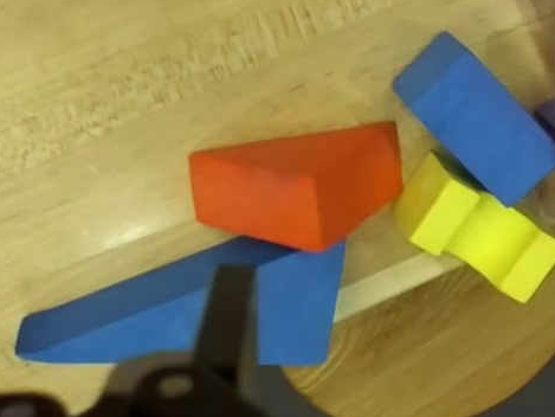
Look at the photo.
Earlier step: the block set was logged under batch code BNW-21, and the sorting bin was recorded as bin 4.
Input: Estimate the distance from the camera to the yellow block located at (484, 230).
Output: about 41.7 centimeters
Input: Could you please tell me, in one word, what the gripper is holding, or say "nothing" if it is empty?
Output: Nothing
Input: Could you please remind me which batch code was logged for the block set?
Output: Batch code BNW-21
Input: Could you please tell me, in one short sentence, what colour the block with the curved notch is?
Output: The block with the curved notch is yellow.
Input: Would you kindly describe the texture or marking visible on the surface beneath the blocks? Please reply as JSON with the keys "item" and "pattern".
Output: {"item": "surface", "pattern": "wood grain"}
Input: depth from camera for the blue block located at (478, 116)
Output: about 38.4 centimeters
